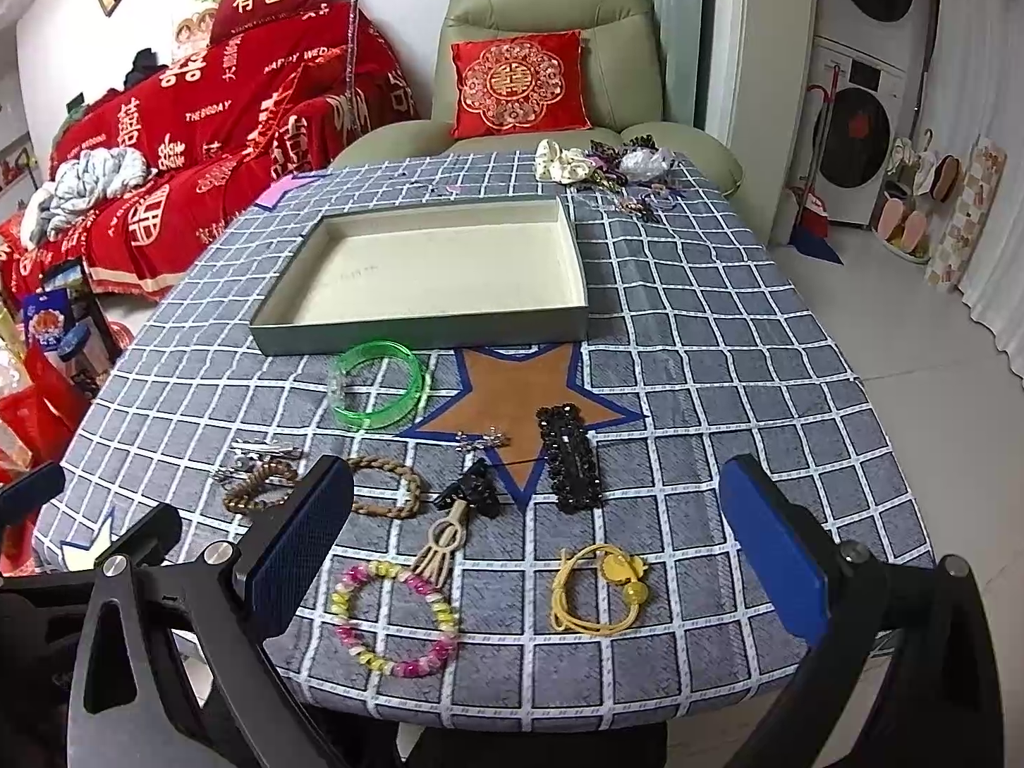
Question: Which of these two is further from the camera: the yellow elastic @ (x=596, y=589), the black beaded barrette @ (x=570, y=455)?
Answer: the black beaded barrette

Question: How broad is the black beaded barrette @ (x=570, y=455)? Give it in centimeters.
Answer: roughly 3.2 centimeters

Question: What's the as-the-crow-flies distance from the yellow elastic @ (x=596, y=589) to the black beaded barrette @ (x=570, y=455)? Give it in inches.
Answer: roughly 3.4 inches

